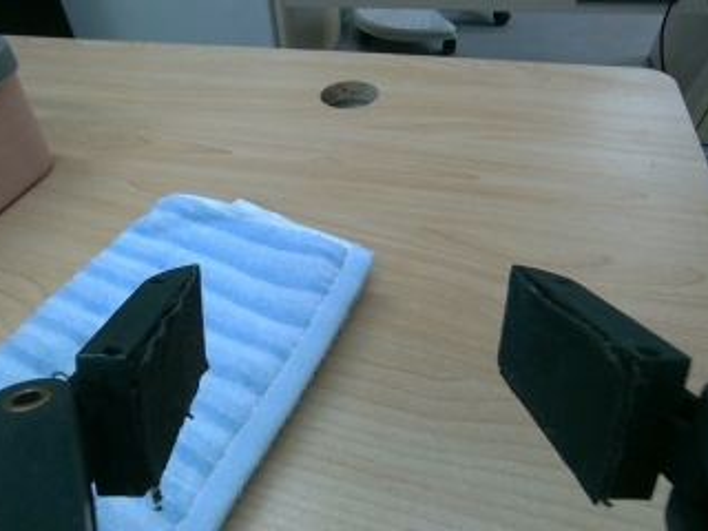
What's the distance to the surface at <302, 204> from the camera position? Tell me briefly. Roughly 30.3 cm from the viewpoint.
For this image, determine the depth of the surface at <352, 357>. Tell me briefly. Maybe 22.4 cm.
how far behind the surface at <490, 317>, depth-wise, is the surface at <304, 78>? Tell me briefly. Looks like 19.1 cm.
